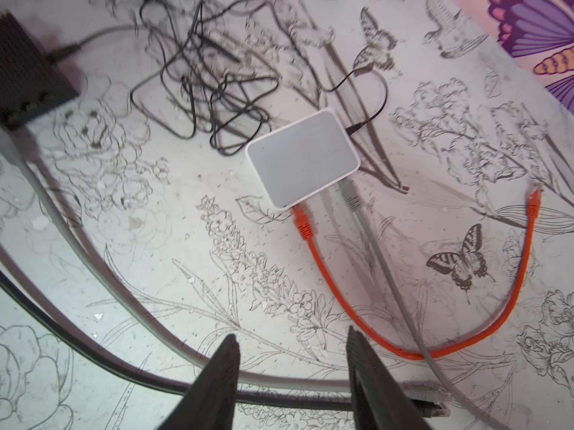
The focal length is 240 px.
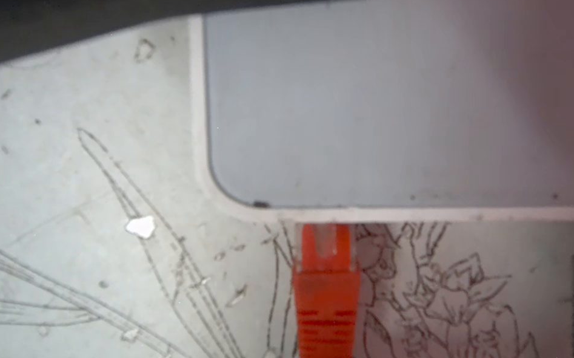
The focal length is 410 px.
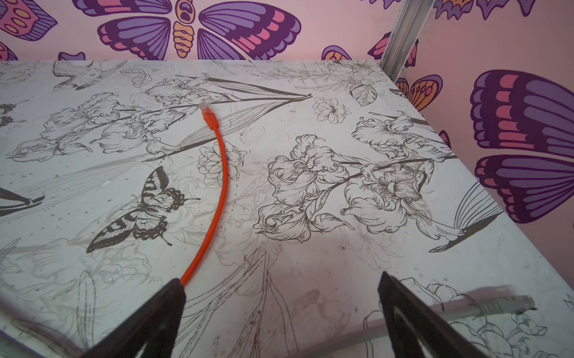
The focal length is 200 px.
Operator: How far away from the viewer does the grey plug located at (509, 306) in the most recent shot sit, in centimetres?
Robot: It's about 15.6 cm away.
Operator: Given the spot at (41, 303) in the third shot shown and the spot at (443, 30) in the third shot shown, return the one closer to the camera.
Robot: The spot at (41, 303) in the third shot shown, it seems.
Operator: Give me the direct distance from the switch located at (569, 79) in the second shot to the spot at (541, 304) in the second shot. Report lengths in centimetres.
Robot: ~5.3 cm
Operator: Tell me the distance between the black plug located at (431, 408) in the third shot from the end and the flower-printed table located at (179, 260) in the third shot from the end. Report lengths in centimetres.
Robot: roughly 27.4 cm
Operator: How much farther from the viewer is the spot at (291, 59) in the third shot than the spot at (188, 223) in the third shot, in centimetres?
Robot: Approximately 22.0 cm.
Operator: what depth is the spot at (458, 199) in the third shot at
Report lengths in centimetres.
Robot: It's 21.9 cm away.
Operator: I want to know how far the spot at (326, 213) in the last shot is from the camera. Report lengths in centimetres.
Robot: It's 20.0 cm away.
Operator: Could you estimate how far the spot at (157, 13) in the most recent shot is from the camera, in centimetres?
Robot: 33.1 cm from the camera.
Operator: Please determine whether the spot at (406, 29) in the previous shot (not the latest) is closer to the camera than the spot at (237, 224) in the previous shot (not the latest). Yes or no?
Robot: Yes
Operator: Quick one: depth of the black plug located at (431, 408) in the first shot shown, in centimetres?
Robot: 23.4 cm or so.
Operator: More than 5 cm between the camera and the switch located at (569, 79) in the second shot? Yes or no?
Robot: Yes
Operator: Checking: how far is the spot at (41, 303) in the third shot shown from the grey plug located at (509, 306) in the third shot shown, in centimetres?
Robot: Approximately 34.7 cm.
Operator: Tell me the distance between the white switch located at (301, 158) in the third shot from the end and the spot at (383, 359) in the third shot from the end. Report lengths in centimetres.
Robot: The distance is about 20.6 cm.
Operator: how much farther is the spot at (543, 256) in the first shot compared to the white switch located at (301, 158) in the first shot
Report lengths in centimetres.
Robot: By about 6.5 cm.
